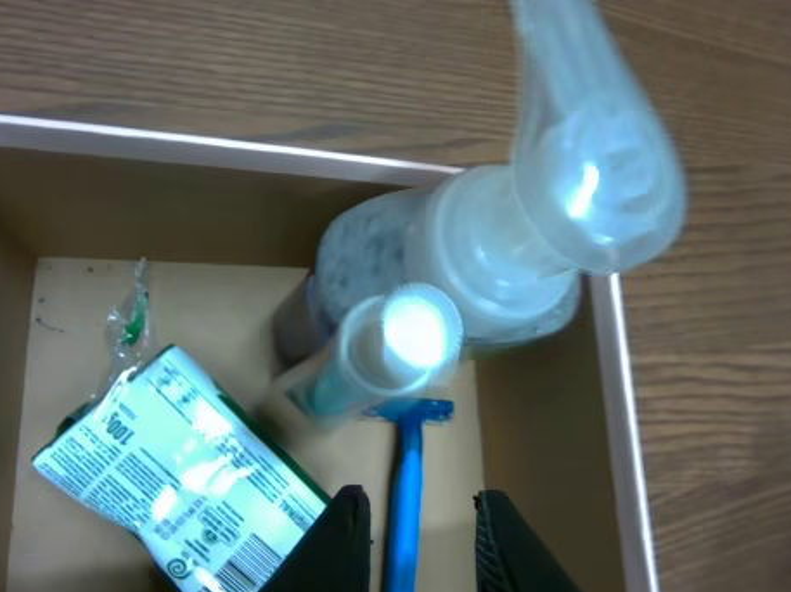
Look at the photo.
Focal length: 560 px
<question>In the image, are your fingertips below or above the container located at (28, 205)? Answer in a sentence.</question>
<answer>The fingertips appear below the container located at (28, 205) in the image.</answer>
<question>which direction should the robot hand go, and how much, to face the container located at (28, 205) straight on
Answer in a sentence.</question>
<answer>The gripper is lined up with the container located at (28, 205) once it moves 11.6 centimetres to the left and 2.9 centimetres up.</answer>
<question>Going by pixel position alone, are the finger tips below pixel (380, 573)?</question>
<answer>No.</answer>
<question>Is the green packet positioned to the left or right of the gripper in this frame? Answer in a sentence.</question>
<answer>Compared with the jaws, the green packet is off to the left.</answer>
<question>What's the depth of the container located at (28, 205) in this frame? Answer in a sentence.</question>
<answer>In this image, the depth of the container located at (28, 205) is roughly 16.3 centimetres.</answer>
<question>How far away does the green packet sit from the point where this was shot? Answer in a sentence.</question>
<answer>Along the camera's viewing axis, the green packet is 18.4 centimetres out.</answer>
